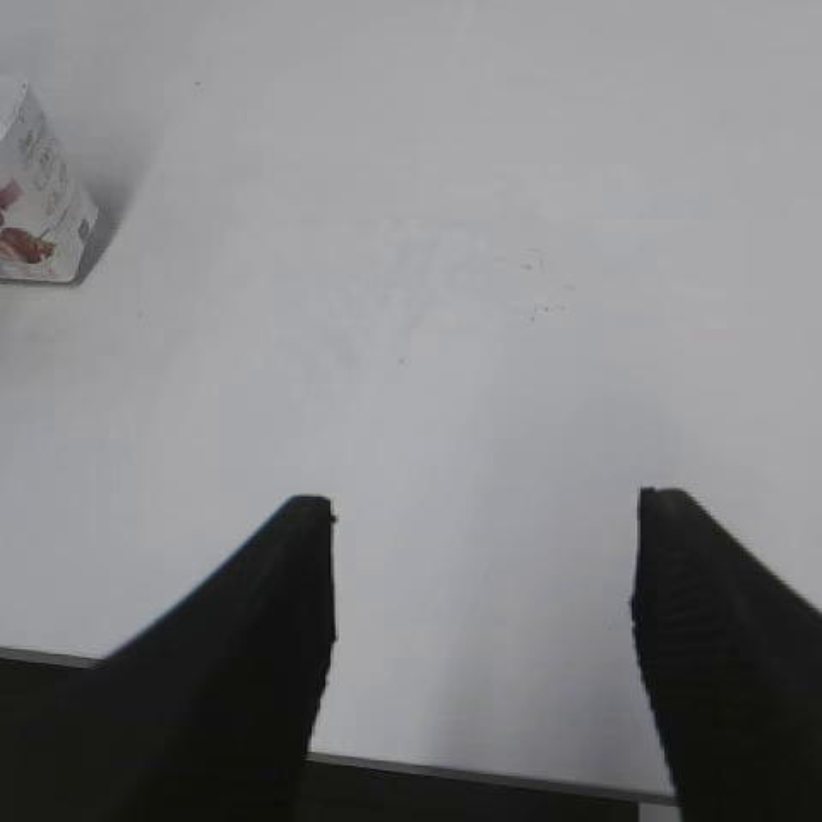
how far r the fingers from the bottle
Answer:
36.1 centimeters
